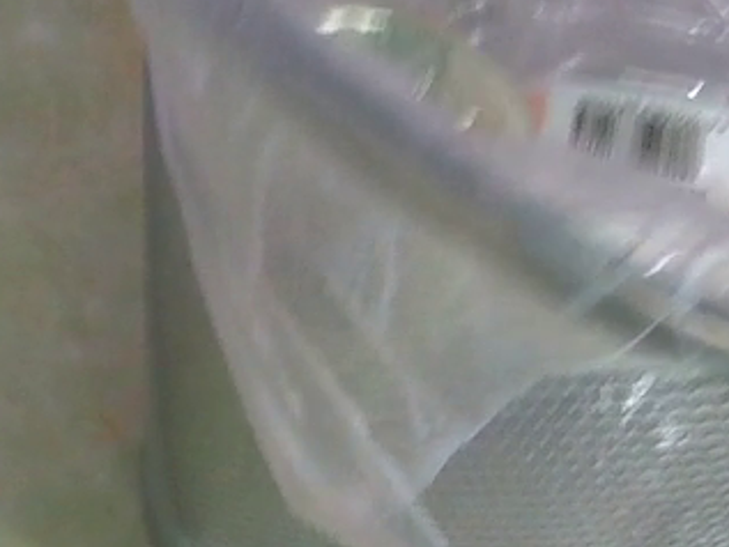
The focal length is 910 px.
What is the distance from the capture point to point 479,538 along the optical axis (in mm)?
160

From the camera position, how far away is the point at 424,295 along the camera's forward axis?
0.120m

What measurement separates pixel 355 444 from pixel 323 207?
48mm

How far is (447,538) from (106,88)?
1.258 feet

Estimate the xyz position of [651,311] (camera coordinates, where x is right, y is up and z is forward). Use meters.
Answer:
(0.033, -0.004, 0.101)

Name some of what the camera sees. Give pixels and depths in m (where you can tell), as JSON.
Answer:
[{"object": "barcode label", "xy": [656, 134], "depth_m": 0.193}, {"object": "bin", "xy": [691, 502]}]

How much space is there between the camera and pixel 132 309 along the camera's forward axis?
0.407m

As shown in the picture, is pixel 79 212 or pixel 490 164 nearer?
pixel 490 164

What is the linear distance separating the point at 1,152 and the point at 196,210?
1.076 ft

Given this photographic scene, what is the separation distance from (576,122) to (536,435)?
0.269 feet

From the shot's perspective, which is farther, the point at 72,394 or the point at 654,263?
the point at 72,394

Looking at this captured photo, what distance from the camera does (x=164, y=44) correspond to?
0.435 feet

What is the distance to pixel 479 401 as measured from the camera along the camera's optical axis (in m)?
0.129

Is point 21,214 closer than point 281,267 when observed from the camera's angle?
No

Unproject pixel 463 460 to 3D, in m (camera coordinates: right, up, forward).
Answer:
(0.016, -0.029, 0.145)

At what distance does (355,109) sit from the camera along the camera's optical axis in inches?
4.21

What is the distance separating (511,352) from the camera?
11.7cm

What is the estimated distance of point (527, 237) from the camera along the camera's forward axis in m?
0.102
